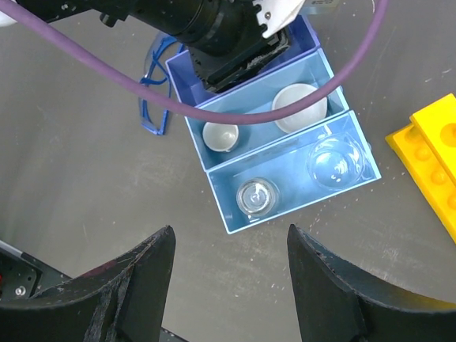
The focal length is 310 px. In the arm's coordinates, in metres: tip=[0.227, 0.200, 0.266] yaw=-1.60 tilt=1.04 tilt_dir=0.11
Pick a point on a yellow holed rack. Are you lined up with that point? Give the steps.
Yellow holed rack: pixel (442, 150)
Where the gripper would land, going straight down: (280, 236)
Offset right in the picture ≈ 0.158 m
Offset up in the picture ≈ 0.077 m
Picture right, in the arm's axes = (cos(yaw), sin(yaw)) = (cos(-1.60), sin(-1.60)) = (-0.029, -1.000)
Picture up, in the arm's axes = (-sin(yaw), cos(yaw)) = (1.000, -0.029)
Move = offset right * picture right + offset up * picture up = 0.158 * (-0.029, -1.000) + 0.077 * (1.000, -0.029) = (0.072, -0.160) m
Target = tip + move = (0.227, 0.200) + (0.072, -0.160) = (0.299, 0.040) m
Distance to move = sqrt(0.072^2 + (-0.160)^2) = 0.175 m
Lined up (within 0.02 m)? 0.175 >= 0.02, so no
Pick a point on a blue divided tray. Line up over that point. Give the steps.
Blue divided tray: pixel (280, 163)
Where the gripper would land, going straight down: (280, 236)
Offset right in the picture ≈ 0.002 m
Offset up in the picture ≈ 0.094 m
Picture right, in the arm's axes = (cos(yaw), sin(yaw)) = (cos(-1.60), sin(-1.60)) = (-0.029, -1.000)
Picture up, in the arm's axes = (-sin(yaw), cos(yaw)) = (1.000, -0.029)
Move = offset right * picture right + offset up * picture up = 0.002 * (-0.029, -1.000) + 0.094 * (1.000, -0.029) = (0.094, -0.005) m
Target = tip + move = (0.227, 0.200) + (0.094, -0.005) = (0.321, 0.195) m
Distance to move = sqrt(0.094^2 + (-0.005)^2) = 0.094 m
Already lined up (within 0.02 m)? 0.094 >= 0.02, so no
